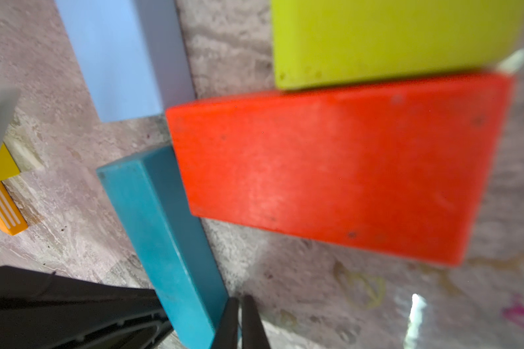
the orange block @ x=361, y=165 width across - 1 inch
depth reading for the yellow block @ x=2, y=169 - 6 inches
